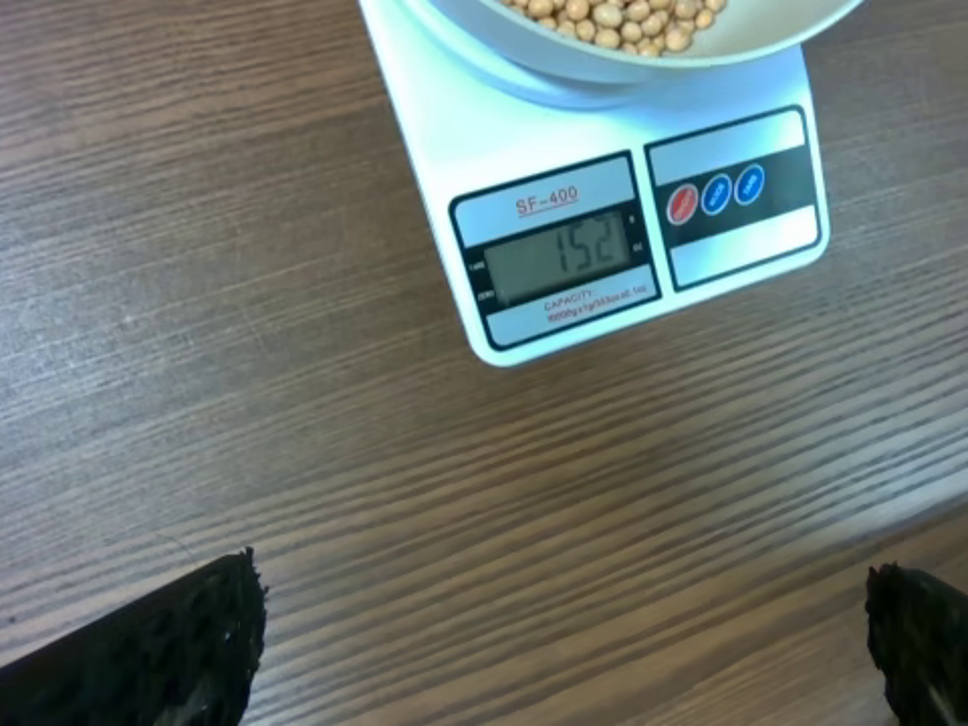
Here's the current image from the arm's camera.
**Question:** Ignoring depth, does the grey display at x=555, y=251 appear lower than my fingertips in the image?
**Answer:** No.

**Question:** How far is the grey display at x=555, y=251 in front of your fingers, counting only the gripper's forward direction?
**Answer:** Something like 15.5 cm.

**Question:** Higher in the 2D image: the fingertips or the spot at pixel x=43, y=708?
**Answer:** The fingertips are higher in the 2D image.

